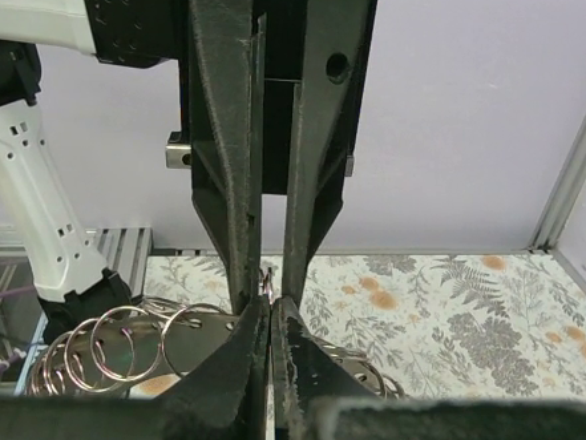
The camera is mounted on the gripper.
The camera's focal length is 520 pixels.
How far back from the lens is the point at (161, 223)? The depth of the point at (161, 223) is 886 millimeters.
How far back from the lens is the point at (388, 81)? The depth of the point at (388, 81) is 794 millimeters.
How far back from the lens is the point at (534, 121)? The depth of the point at (534, 121) is 861 millimeters.
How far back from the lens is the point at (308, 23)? The depth of the point at (308, 23) is 168 millimeters.
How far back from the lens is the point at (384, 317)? The depth of the point at (384, 317) is 761 millimeters.
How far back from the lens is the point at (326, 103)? The depth of the point at (326, 103) is 170 millimeters.
